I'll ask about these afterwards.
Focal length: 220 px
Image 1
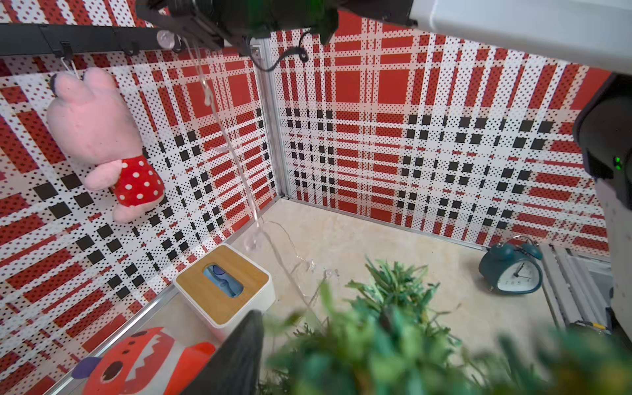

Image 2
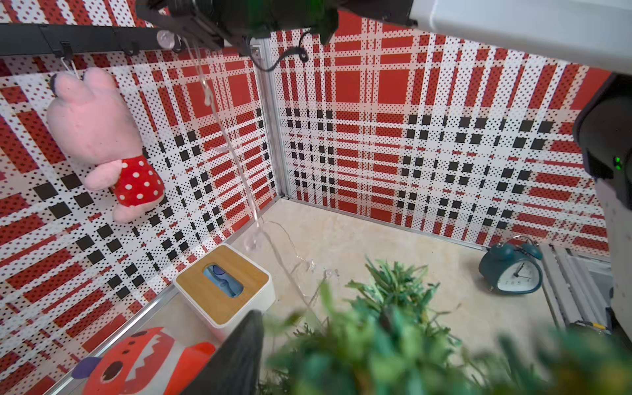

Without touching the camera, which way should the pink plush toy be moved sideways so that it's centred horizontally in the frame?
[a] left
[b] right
b
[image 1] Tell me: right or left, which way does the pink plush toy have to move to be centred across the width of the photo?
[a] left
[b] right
b
